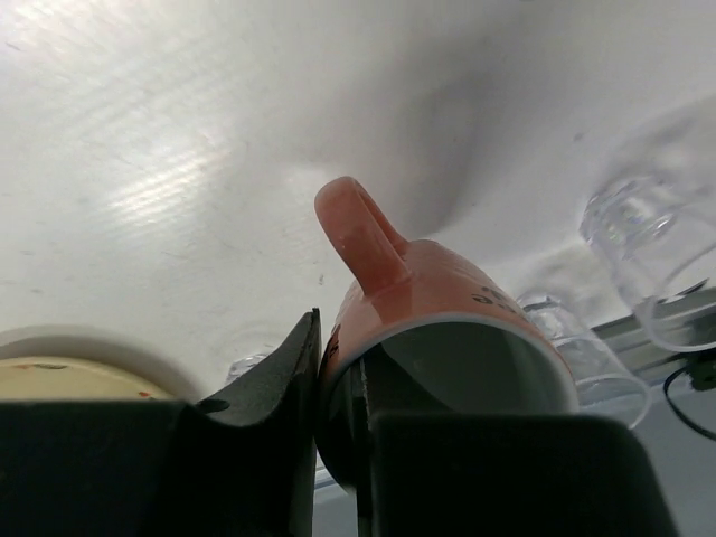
Q1. Which is closer: the spot at x=66, y=248, the spot at x=548, y=263?
A1. the spot at x=66, y=248

Q2. Could you estimate how far the spot at x=172, y=188 is from the camera?
A2. ~203 millimeters

Q3. The spot at x=661, y=233 is how far from the camera?
A3. ~201 millimeters

Q4. Say the depth of the spot at x=300, y=72.
A4. ~179 millimeters

Q5. I'd like the distance from the camera to the spot at x=190, y=236.
A5. ~219 millimeters

Q6. Report the depth value at the spot at x=698, y=94.
A6. ~201 millimeters

